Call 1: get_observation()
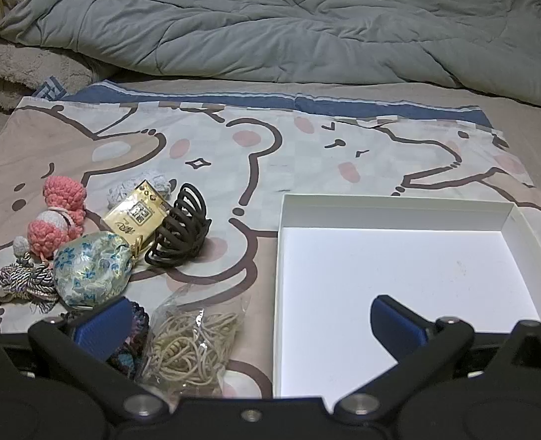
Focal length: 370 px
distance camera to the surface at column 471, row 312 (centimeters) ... 35.7
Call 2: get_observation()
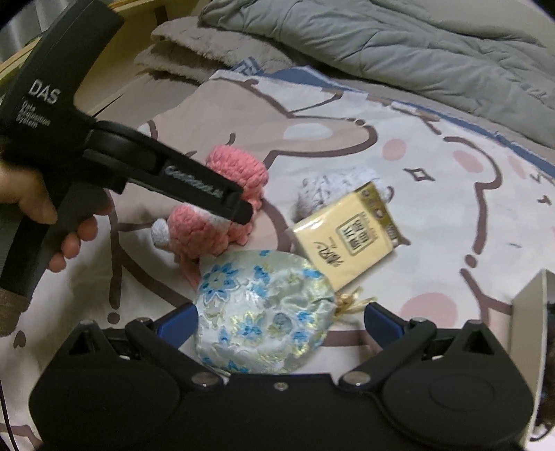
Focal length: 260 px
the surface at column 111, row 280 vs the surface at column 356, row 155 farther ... surface at column 356, row 155
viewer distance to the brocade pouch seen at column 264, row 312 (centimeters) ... 15.0
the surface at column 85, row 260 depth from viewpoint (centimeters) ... 22.8
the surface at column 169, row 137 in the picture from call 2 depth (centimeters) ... 35.1
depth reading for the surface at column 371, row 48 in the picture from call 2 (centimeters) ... 42.3
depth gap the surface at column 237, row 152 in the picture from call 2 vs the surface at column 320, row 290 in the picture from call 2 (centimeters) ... 6.0
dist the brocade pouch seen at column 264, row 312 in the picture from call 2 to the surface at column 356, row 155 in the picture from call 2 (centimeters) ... 21.9
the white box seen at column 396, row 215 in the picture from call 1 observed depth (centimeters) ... 43.2
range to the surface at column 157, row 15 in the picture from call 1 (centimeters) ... 72.8
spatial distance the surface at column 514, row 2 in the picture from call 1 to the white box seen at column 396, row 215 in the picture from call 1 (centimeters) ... 103.7
